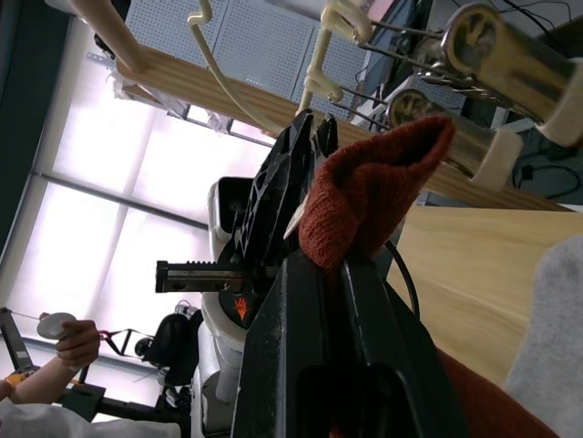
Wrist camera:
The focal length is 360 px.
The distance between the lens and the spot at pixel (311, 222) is 0.083 meters.
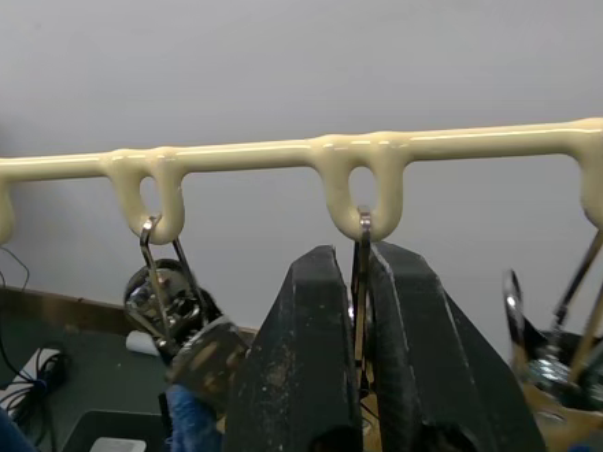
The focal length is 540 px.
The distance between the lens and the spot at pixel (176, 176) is 0.119 meters.
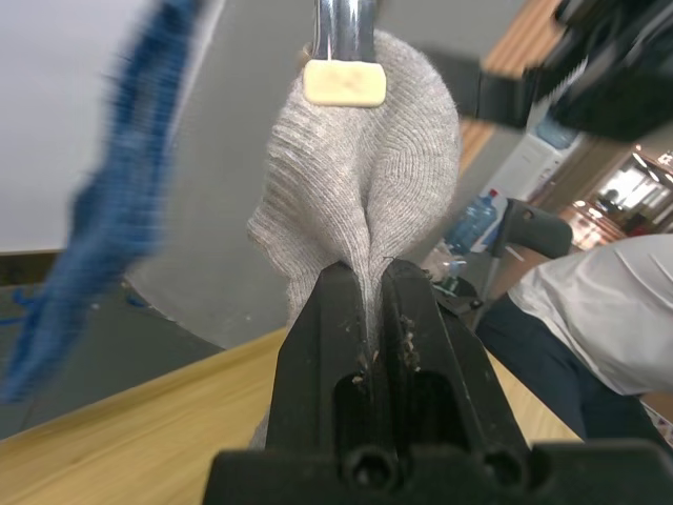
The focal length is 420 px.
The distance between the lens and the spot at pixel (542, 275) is 0.899 meters.
